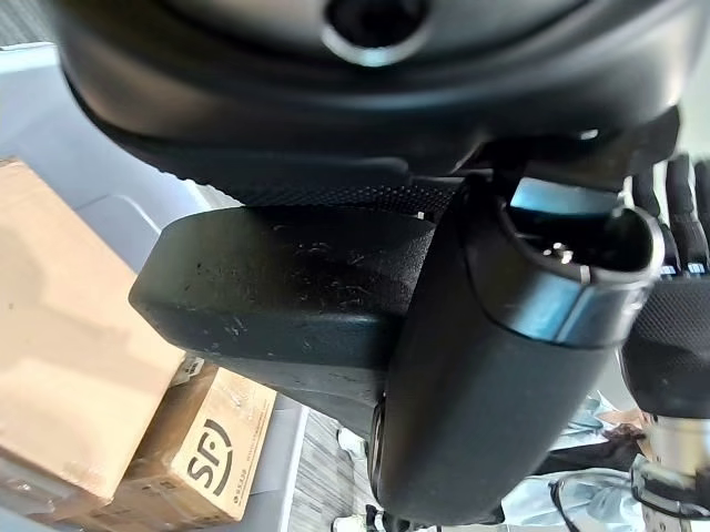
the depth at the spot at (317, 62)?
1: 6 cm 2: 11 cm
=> 1
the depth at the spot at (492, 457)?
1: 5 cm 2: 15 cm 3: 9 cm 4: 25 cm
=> 3
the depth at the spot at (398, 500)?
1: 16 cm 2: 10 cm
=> 2
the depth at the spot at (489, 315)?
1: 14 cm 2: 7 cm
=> 2
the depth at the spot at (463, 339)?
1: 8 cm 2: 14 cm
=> 1
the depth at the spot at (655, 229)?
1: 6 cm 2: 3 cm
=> 1
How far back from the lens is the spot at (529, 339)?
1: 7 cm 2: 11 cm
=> 1
